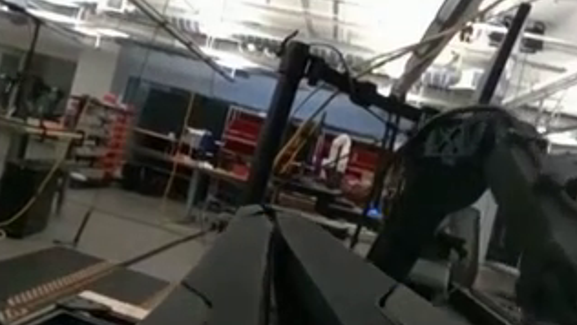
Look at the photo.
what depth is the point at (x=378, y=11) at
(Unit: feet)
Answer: About 16.7 feet from the camera.
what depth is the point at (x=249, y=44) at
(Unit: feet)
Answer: About 17.3 feet from the camera.
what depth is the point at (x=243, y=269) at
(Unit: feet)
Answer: About 0.3 feet from the camera.
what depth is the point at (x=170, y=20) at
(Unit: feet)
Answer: About 17.2 feet from the camera.
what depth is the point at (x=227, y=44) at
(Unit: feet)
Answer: About 17.3 feet from the camera.
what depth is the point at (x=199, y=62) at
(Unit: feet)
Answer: About 17.5 feet from the camera.
